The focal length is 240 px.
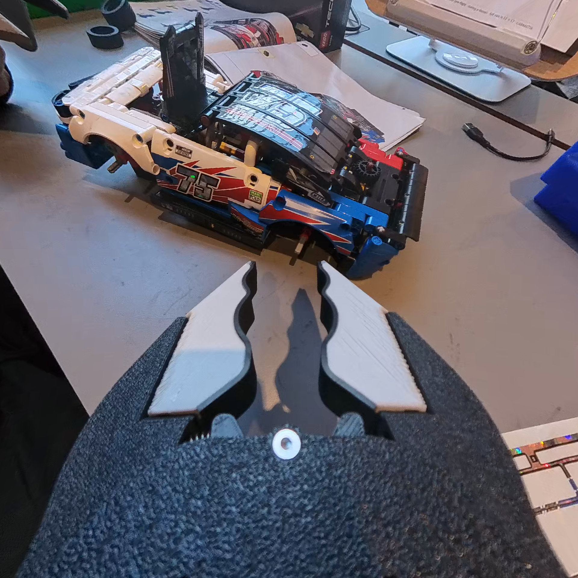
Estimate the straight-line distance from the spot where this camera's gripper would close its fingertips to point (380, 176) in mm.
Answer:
110

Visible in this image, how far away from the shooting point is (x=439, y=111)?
0.353 meters

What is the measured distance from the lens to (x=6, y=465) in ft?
0.634

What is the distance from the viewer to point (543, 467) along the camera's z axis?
14.8cm

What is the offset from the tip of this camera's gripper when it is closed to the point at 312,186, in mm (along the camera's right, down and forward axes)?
(16, -53, 5)

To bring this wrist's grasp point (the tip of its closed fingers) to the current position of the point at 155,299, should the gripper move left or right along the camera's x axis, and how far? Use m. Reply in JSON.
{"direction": "left", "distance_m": 0.098}

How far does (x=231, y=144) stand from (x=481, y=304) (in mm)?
236

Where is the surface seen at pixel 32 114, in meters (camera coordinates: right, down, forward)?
(-0.283, -0.192, 0.268)

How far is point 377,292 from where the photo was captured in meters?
0.199

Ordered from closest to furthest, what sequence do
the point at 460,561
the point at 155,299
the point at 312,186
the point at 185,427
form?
the point at 460,561
the point at 185,427
the point at 312,186
the point at 155,299

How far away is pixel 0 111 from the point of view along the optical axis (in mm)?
266

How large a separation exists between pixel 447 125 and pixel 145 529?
1.535 feet

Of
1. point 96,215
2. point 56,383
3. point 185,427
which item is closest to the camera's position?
point 185,427

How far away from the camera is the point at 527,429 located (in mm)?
158

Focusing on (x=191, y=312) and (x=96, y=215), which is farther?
(x=96, y=215)

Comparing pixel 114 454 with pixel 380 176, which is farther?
pixel 380 176

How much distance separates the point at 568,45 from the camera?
28.4cm

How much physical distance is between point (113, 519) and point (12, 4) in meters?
0.384

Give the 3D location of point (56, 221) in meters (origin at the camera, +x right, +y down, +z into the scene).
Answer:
(-0.196, -0.057, 0.204)

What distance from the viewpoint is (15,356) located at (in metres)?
0.262

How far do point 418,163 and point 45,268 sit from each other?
31.1 centimetres

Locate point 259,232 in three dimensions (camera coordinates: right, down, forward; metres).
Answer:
(-0.023, -0.043, 0.186)

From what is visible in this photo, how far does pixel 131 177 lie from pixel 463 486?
0.996ft

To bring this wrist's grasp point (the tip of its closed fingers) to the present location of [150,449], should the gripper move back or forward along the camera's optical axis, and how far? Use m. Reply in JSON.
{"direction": "back", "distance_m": 0.099}

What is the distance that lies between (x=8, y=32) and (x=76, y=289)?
19.6 cm

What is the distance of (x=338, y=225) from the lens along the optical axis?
0.166m
